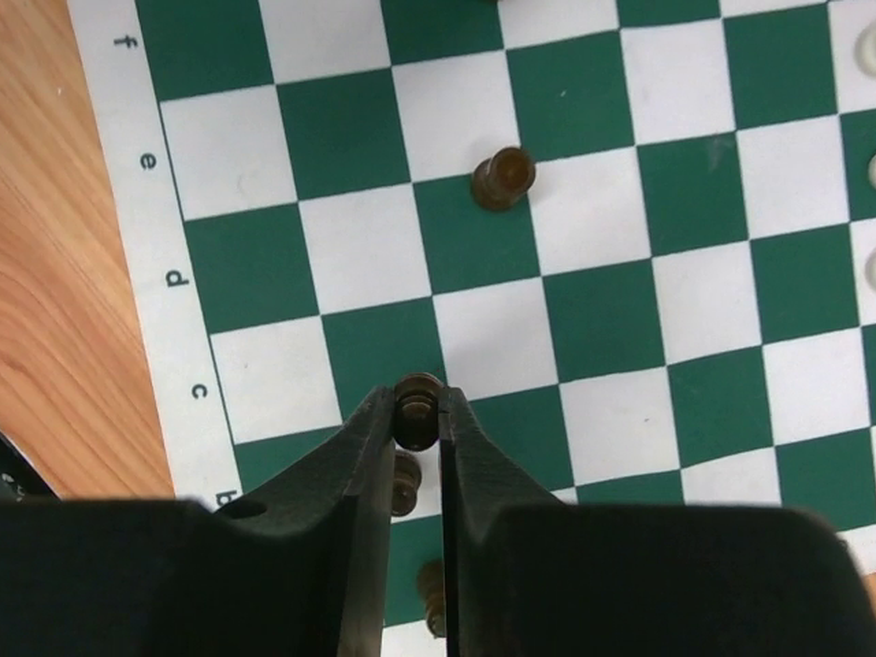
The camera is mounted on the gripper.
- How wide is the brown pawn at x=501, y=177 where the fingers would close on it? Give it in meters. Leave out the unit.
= 0.015
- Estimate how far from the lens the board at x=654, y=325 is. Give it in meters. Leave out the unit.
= 0.201
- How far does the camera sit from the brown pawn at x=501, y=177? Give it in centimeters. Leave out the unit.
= 16.3
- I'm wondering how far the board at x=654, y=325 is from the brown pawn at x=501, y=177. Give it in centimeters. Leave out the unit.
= 7.9
